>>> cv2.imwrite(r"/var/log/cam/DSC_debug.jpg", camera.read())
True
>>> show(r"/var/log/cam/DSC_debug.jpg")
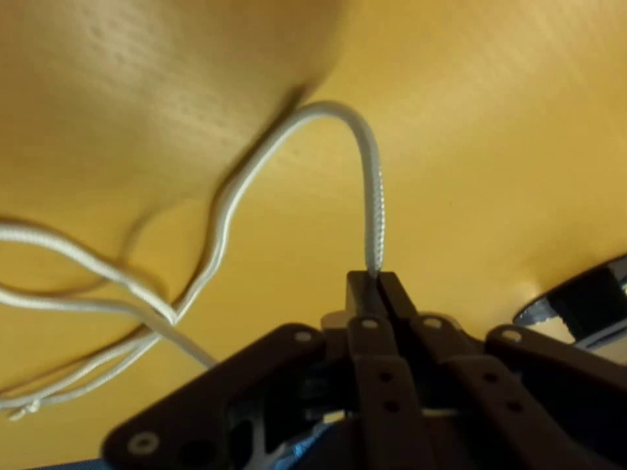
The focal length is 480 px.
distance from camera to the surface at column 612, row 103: 29.6 cm.
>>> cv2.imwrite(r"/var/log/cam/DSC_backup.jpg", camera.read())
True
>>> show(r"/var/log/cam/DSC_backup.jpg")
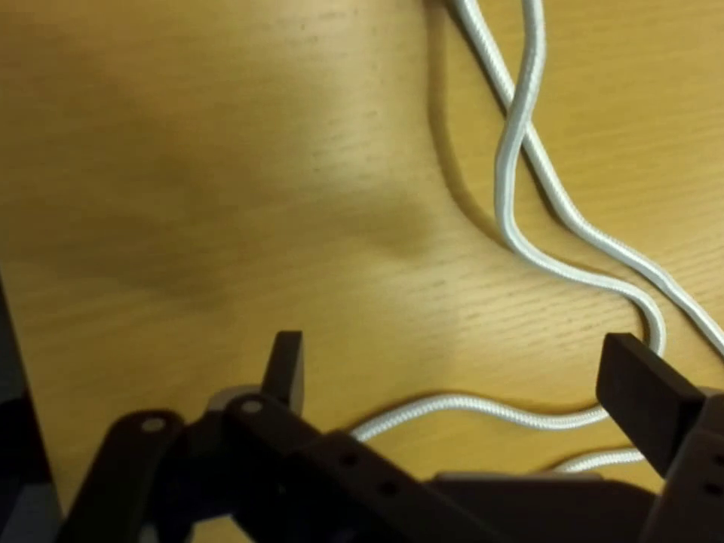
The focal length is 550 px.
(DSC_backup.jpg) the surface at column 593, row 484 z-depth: 9.6 cm.
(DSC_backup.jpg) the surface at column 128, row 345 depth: 18.6 cm.
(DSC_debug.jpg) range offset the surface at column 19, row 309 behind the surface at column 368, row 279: 7.7 cm.
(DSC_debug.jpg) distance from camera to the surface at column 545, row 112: 27.6 cm.
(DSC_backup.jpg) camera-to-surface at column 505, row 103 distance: 19.9 cm.
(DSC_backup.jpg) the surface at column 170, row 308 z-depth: 18.6 cm.
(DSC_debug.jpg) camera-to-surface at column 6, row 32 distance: 13.0 cm.
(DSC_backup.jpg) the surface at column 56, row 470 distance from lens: 19.3 cm.
